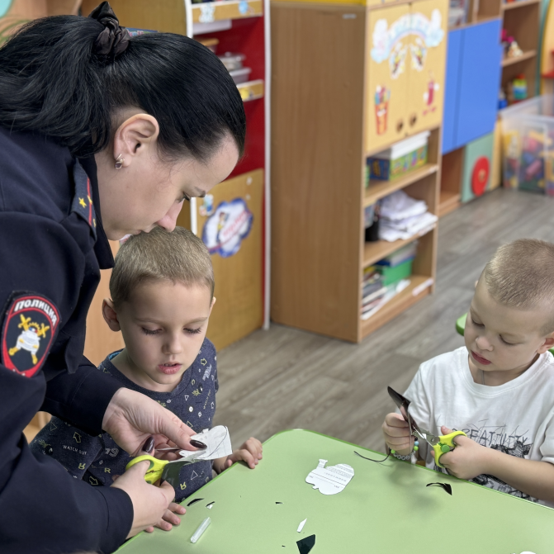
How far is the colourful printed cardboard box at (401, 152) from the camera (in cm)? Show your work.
Edge pixels: (369, 172), (427, 145)
Physical span: about 27.8 cm
Span in the image = sqrt((427 - 369)^2 + (172 - 145)^2) = 64 px
Focal length: about 790 px
Distance = focal length * physical span / span in the image = 790 * 27.8 / 64 = 343.2 cm
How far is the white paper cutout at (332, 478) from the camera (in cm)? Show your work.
Edge pixels: (345, 464), (322, 493)
Physical span: about 6.1 cm
Span in the image = sqrt((345 - 322)^2 + (493 - 464)^2) = 37 px
Distance = focal length * physical span / span in the image = 790 * 6.1 / 37 = 130.2 cm
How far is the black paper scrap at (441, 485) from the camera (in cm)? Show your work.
Edge pixels: (426, 484), (452, 493)
Physical span: about 4.2 cm
Span in the image = sqrt((452 - 426)^2 + (493 - 484)^2) = 28 px
Distance = focal length * physical span / span in the image = 790 * 4.2 / 28 = 118.5 cm
